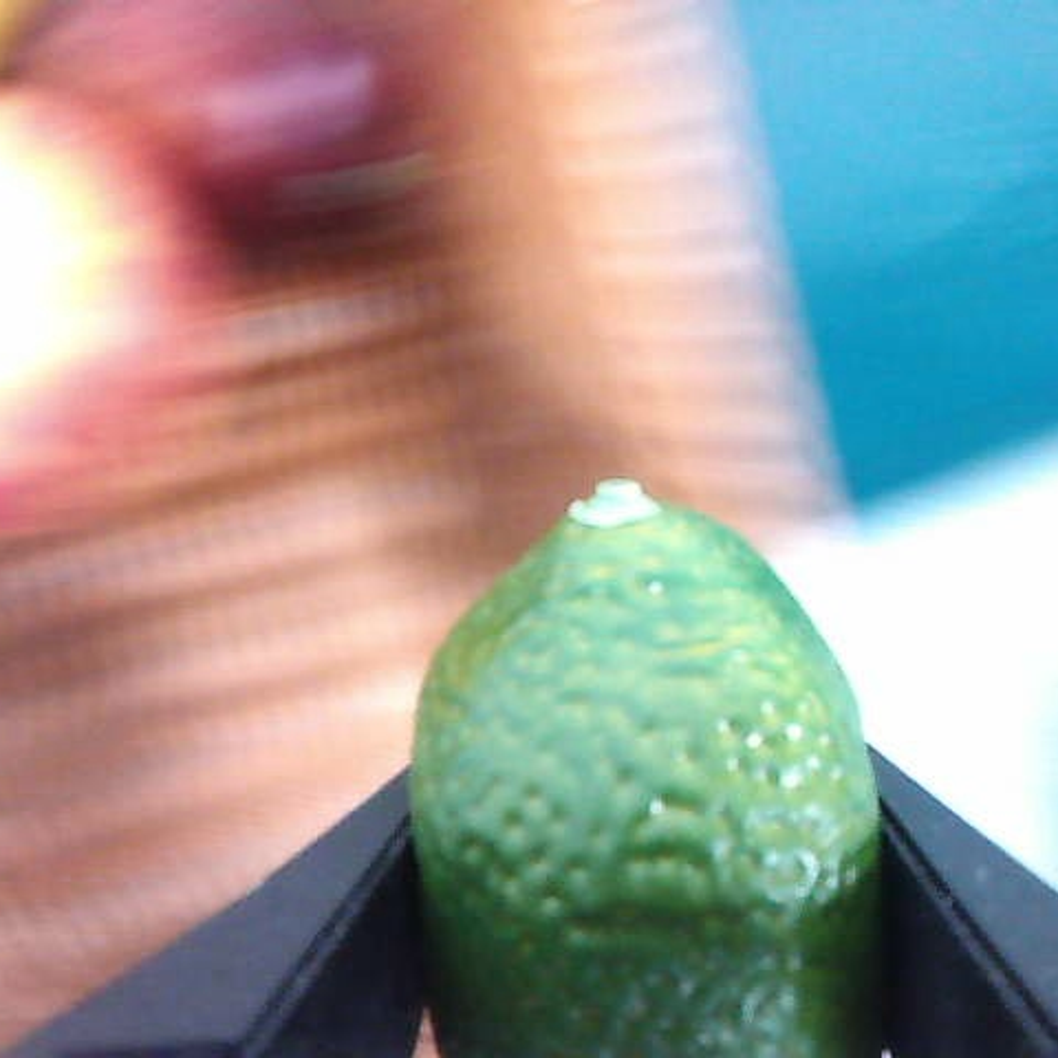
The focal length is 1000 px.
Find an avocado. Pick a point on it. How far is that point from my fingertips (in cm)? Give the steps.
Where the fingertips would meet: at (659, 770), depth ≈ 12.3 cm
Avocado: at (646, 781), depth ≈ 8.5 cm
Forward = object depth - fingertip depth = 8.5 - 12.3 = -3.8 cm
Right of the fingertips ≈ -0.1 cm
Down from the fingertips ≈ -0.8 cm
Straight-line distance = √(forward² + right² + down²) = √((-3.8)² + (-0.1)² + (-0.8)²) = 3.9 cm
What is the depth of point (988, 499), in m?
0.277
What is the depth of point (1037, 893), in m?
0.085
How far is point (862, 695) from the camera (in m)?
0.262
